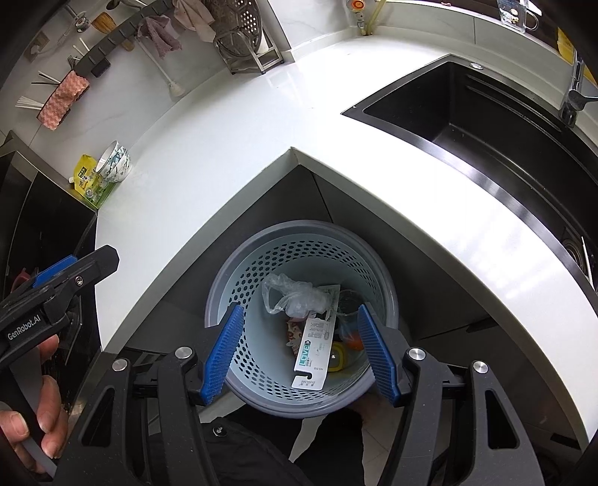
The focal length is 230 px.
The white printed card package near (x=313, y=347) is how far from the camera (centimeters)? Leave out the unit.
36.4

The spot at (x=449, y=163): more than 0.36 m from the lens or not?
No.

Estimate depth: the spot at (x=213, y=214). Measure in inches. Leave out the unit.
11.5

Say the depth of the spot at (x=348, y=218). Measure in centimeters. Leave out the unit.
41.5

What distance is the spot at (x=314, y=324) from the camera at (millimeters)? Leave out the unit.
401

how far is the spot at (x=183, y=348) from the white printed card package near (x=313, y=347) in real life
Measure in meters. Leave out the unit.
0.320

